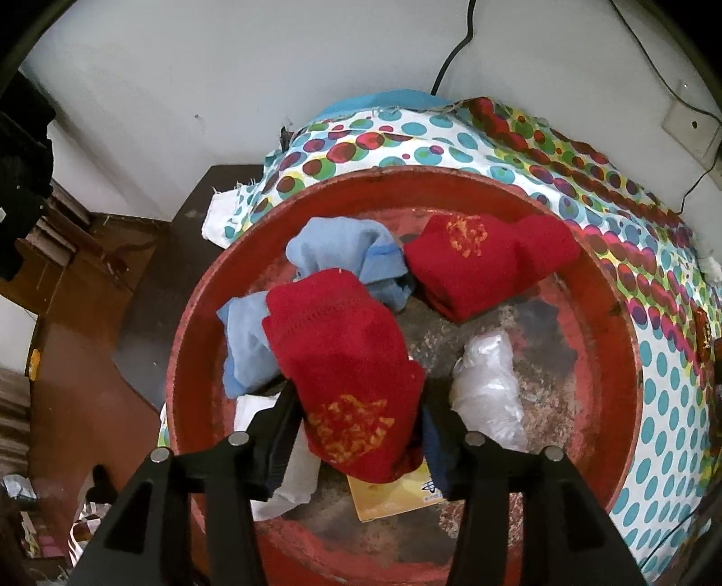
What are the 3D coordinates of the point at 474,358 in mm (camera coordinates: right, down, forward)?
(66, 26, 143)

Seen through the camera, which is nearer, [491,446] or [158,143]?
[491,446]

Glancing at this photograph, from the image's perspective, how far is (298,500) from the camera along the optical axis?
12.4 cm

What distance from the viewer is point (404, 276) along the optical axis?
16.4cm

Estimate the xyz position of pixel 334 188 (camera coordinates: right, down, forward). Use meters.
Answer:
(-0.016, -0.092, 0.194)

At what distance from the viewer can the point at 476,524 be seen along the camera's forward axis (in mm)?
44

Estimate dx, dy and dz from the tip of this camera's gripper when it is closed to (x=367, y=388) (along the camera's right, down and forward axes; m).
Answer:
(0.005, -0.006, -0.032)

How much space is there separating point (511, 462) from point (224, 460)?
0.282 ft

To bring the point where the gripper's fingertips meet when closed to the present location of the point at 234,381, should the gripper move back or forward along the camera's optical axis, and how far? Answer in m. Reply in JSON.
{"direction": "forward", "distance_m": 0.028}

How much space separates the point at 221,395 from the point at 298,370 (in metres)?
0.12

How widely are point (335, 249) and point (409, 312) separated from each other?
0.228 feet

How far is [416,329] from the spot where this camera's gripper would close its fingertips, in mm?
71

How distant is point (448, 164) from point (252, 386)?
0.755 ft

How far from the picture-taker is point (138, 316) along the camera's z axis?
1.339 ft

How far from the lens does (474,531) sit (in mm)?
42

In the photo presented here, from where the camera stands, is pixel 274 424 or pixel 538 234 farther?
pixel 538 234

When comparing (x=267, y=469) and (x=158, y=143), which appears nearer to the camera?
(x=267, y=469)

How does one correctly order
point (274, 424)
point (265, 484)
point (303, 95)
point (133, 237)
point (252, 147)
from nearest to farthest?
1. point (265, 484)
2. point (274, 424)
3. point (303, 95)
4. point (252, 147)
5. point (133, 237)

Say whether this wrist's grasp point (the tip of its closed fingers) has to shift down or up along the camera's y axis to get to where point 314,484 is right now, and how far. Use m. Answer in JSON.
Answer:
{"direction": "down", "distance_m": 0.063}

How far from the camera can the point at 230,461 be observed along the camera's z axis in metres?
0.06

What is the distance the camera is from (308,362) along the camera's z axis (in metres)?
0.10

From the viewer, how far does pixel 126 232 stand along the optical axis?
114.9 centimetres

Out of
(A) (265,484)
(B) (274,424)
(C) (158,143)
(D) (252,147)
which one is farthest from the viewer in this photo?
(C) (158,143)

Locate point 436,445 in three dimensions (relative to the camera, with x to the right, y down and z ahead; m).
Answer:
(0.026, 0.043, 0.079)

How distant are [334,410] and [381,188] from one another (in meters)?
0.17

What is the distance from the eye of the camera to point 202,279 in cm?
17.5

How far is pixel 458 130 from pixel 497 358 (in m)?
0.23
